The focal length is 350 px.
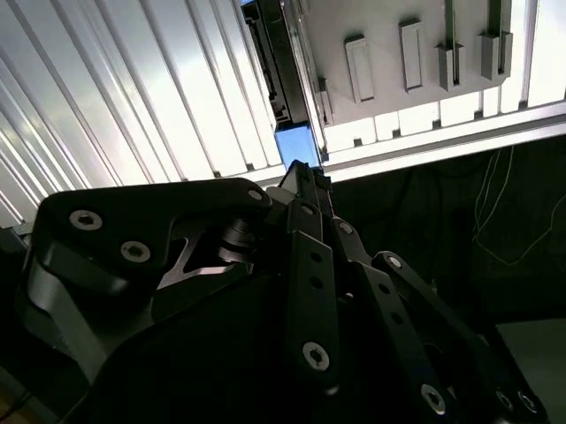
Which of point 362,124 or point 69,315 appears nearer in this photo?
point 69,315

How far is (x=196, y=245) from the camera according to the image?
0.103m

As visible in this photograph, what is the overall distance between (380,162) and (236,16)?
0.659 ft

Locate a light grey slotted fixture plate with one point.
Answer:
(389, 88)

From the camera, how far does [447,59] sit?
11.35 inches

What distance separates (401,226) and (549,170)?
1.825 feet

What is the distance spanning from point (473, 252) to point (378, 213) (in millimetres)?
463

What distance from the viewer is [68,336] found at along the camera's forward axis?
0.069 meters

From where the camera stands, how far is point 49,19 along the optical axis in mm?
318

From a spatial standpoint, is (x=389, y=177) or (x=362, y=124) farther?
(x=389, y=177)

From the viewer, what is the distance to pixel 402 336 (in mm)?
78

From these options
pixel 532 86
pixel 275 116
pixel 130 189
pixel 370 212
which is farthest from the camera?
pixel 370 212

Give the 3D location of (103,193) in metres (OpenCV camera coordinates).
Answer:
(-0.041, -0.004, 0.081)

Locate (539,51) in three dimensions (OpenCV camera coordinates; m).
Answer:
(0.228, -0.141, 0.307)

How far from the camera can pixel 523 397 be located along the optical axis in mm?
84

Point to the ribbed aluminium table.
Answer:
(133, 98)

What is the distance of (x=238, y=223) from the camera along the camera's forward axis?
10.8cm

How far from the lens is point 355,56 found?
0.304m

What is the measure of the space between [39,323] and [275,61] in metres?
0.155
